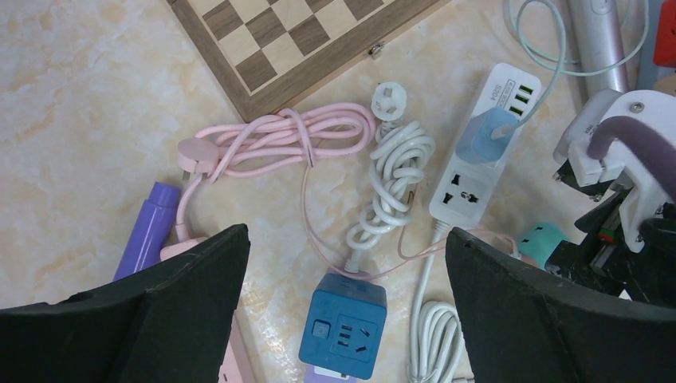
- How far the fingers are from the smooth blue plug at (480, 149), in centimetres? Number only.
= 17.6
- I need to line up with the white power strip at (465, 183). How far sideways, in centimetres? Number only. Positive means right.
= +11.4
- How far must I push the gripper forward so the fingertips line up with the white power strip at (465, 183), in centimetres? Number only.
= 13.1
